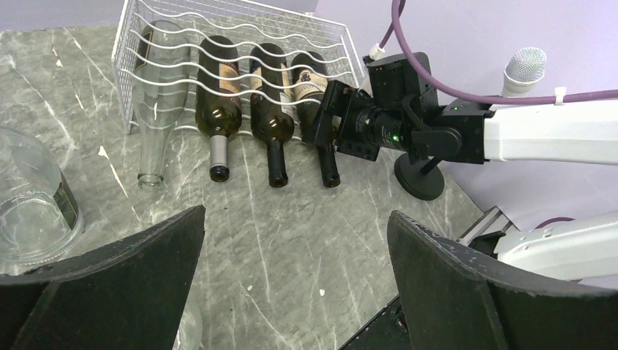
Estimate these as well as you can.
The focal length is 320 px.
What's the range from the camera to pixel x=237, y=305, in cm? About 41.5 centimetres
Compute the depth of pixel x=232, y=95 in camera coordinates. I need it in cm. About 50.4 centimetres
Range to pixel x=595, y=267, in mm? About 330 millimetres
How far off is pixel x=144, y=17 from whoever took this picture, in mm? About 493 millimetres
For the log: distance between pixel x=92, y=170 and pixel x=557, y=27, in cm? About 76.3 centimetres
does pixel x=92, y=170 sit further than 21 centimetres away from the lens Yes
